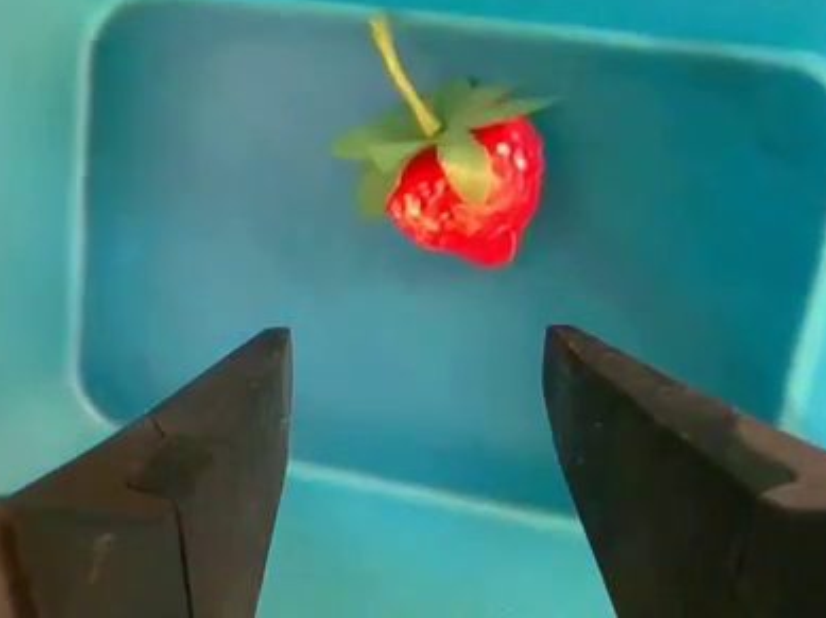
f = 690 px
Do the fingers need to come up or go down in the wrist cam's view to aim at the strawberry at (x=461, y=185)?
1) down
2) up
2
Camera distance of the strawberry at (x=461, y=185)?
1) 7.4 inches
2) 4.6 inches
2
